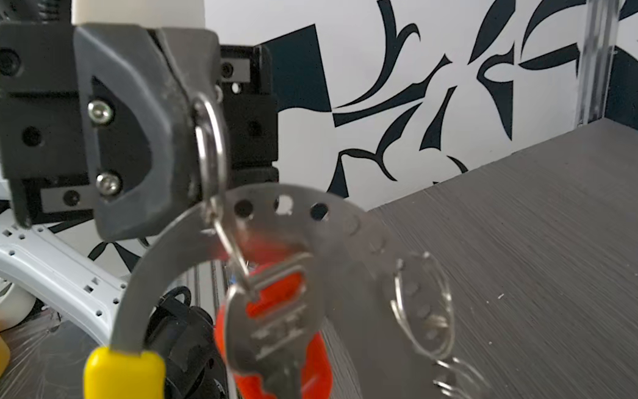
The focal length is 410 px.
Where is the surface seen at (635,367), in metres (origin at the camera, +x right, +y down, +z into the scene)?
(0.299, 0.151, 0.427)

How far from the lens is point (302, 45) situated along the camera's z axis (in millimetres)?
630

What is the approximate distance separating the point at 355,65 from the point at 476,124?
0.27m

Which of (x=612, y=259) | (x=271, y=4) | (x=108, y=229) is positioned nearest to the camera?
(x=108, y=229)

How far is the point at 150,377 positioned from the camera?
9.4 cm

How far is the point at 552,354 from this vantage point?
1.484 ft

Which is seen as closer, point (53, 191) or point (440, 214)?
point (53, 191)

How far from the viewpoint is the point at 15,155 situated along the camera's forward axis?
0.425ft

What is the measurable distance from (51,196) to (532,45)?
0.80 meters

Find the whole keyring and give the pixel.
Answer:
[141,285]

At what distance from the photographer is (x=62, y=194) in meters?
0.14

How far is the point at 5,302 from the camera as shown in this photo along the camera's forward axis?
2.055 feet

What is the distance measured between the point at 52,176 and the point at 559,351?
0.49 m

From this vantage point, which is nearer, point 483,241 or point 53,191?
point 53,191

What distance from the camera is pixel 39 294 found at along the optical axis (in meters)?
0.40

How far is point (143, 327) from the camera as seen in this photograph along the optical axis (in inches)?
3.55

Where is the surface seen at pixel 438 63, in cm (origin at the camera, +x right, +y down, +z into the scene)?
(19.4, -21.2, 71.3)

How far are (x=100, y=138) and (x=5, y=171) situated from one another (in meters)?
0.04

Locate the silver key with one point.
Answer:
[272, 338]
